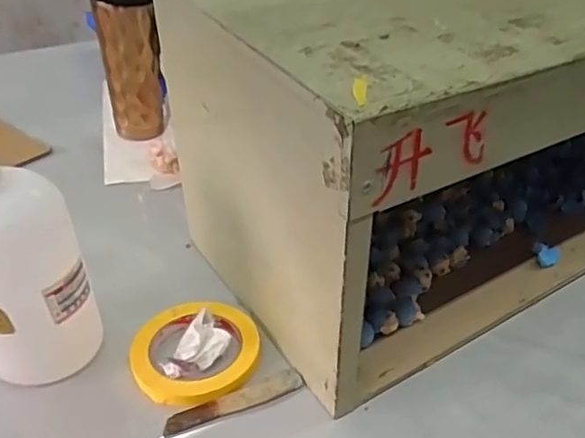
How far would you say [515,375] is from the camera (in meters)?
0.540

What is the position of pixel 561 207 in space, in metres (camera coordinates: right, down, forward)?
(0.332, -0.016, 0.709)

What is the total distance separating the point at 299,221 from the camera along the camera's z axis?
44.3cm

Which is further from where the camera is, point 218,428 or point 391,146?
point 218,428

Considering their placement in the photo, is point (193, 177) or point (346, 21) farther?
point (193, 177)

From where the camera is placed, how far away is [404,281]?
600 millimetres

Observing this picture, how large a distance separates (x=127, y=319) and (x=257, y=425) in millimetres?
178

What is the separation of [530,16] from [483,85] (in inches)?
5.73

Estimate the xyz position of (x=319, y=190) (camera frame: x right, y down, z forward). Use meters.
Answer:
(0.019, -0.018, 0.400)

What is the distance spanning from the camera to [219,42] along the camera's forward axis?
0.450m

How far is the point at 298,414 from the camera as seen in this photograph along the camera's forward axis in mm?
509

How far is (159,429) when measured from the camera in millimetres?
503

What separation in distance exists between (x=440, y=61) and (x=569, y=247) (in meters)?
0.358

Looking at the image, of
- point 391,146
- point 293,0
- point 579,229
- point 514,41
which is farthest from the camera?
point 579,229

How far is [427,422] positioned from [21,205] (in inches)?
14.10

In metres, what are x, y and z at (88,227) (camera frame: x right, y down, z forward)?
(-0.218, 0.012, 0.710)

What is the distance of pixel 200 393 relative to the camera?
0.527 meters

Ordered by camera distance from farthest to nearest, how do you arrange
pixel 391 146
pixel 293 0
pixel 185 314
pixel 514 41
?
1. pixel 185 314
2. pixel 293 0
3. pixel 514 41
4. pixel 391 146

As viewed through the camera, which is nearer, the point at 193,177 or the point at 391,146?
the point at 391,146

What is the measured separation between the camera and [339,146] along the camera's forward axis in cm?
36.2

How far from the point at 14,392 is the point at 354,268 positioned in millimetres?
325

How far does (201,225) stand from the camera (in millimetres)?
651

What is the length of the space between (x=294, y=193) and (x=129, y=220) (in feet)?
1.134
